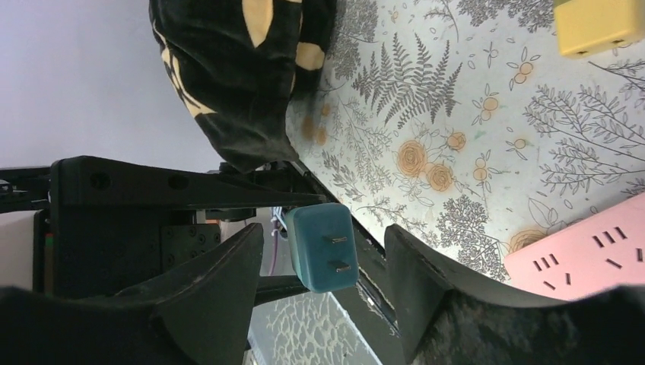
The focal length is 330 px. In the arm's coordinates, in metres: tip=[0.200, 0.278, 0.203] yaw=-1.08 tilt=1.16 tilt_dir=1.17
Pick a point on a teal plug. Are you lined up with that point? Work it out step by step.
Teal plug: pixel (319, 223)
Going straight down, the gripper lands at: (531, 196)
Offset right in the image ≈ -0.012 m
Offset up in the image ≈ -0.001 m
Image right, in the arm's axes = (cos(yaw), sin(yaw)) = (cos(-1.08), sin(-1.08)) = (0.471, -0.882)
Image up, in the arm's axes = (-sin(yaw), cos(yaw)) = (0.882, 0.471)
Move = offset right × image right + offset up × image up = -0.012 × (0.471, -0.882) + (-0.001) × (0.882, 0.471) = (-0.007, 0.010) m
Goal = tip + move = (0.200, 0.278) + (-0.007, 0.010) = (0.193, 0.288) m
Length of the move = √((-0.007)² + 0.010²) = 0.012 m
Lined up (within 0.02 m)? 0.012 < 0.02, so yes
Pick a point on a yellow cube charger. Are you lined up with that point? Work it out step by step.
Yellow cube charger: pixel (598, 24)
Going straight down, the gripper lands at: (531, 196)
Offset right in the image ≈ 0.046 m
Offset up in the image ≈ 0.110 m
Image right, in the arm's axes = (cos(yaw), sin(yaw)) = (cos(-1.08), sin(-1.08)) = (0.471, -0.882)
Image up, in the arm's axes = (-sin(yaw), cos(yaw)) = (0.882, 0.471)
Move = offset right × image right + offset up × image up = 0.046 × (0.471, -0.882) + 0.110 × (0.882, 0.471) = (0.119, 0.011) m
Goal = tip + move = (0.200, 0.278) + (0.119, 0.011) = (0.319, 0.289) m
Length of the move = √(0.119² + 0.011²) = 0.120 m
Lined up (within 0.02 m)? 0.120 ≥ 0.02, so no
